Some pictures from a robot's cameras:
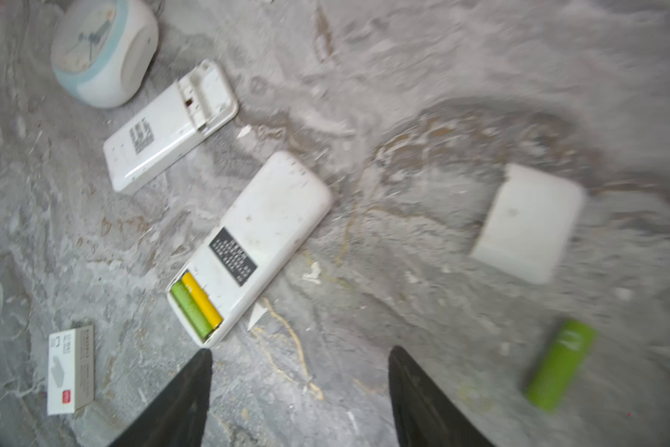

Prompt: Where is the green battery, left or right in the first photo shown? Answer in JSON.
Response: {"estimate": "right"}

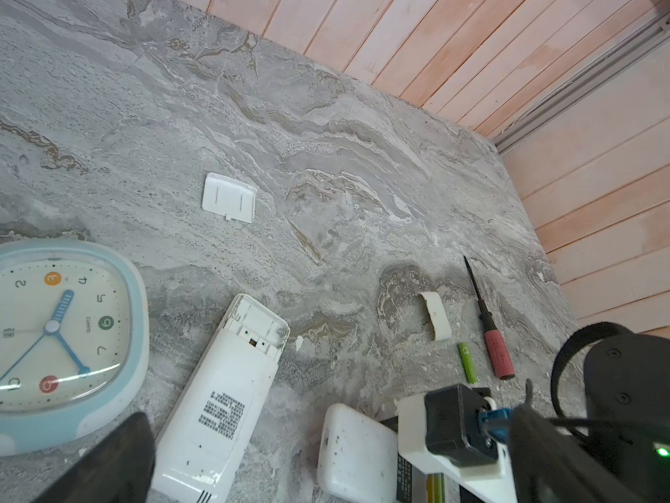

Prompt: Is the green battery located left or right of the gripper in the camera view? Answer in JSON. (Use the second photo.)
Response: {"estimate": "right"}

